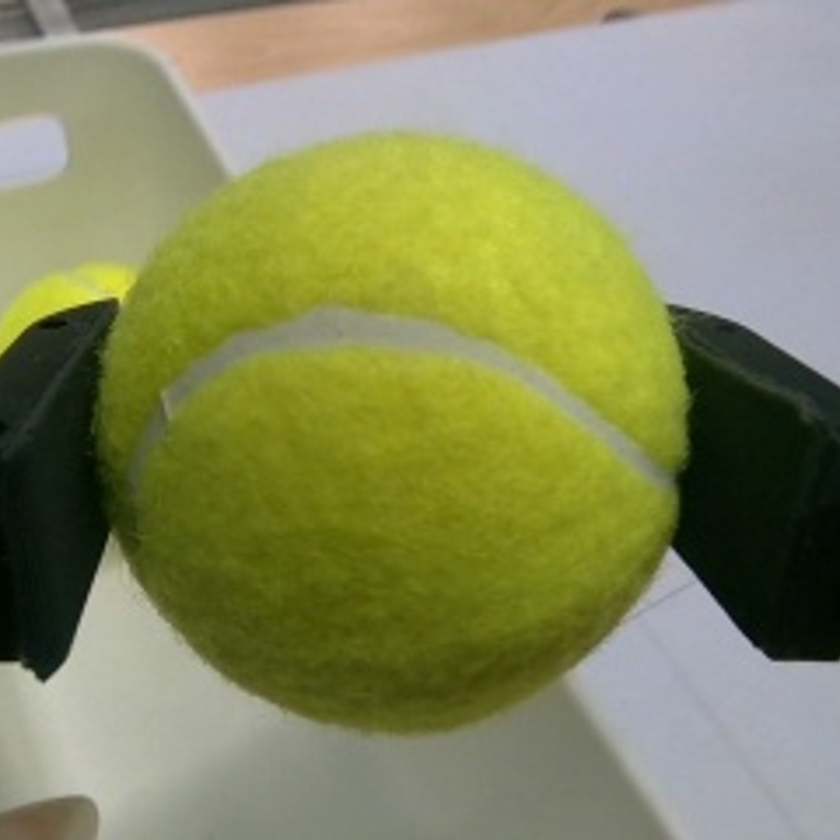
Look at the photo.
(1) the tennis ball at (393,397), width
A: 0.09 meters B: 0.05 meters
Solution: B
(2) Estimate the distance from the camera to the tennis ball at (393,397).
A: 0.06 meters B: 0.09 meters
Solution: A
